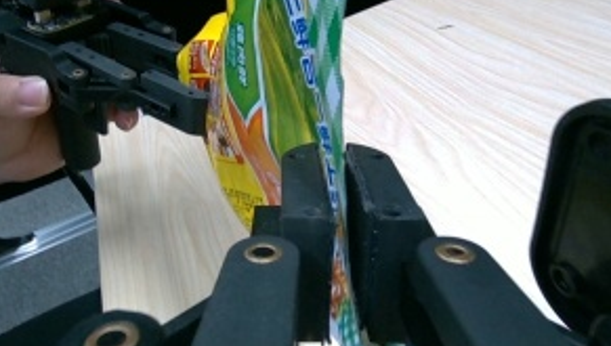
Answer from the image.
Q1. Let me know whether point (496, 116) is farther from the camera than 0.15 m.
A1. Yes

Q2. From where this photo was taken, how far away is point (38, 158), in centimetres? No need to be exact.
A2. 30 cm from the camera.

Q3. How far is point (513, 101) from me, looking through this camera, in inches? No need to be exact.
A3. About 14 in.

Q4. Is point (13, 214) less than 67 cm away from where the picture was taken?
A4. No

